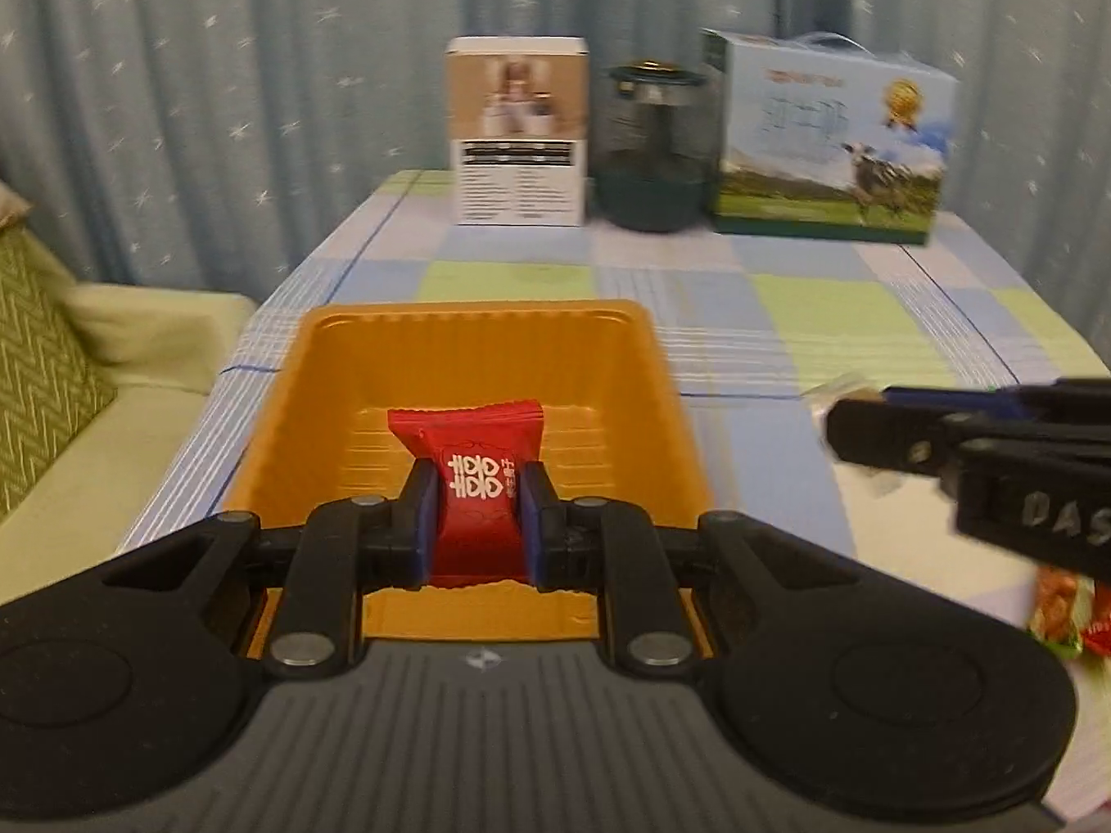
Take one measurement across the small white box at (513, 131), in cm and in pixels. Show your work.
Actual span ≈ 13.4 cm
Endpoints: (449, 131), (586, 131)
Span in pixels = 586 - 449 = 137 px
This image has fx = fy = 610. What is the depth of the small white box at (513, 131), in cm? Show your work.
Depth = focal length × actual span / span in pixels = 610 × 13.4 / 137 = 59.7 cm
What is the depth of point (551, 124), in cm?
56.5
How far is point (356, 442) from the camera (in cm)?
36.7
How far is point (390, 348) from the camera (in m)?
0.38
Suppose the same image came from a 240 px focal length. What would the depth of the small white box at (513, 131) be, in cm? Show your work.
Depth = focal length × actual span / span in pixels = 240 × 13.4 / 137 = 23.5 cm
